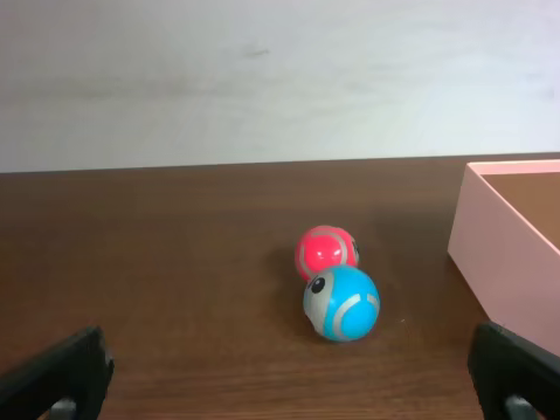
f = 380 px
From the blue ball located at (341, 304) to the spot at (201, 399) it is 5 inches.
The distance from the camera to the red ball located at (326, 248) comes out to 13 inches.
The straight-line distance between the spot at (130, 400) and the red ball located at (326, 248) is 7 inches.
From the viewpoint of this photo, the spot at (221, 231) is 18 inches away.
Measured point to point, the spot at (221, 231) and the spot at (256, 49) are 11 inches apart.
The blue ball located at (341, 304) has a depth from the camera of 11 inches.
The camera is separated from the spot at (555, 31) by 21 inches.
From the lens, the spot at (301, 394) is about 10 inches away.
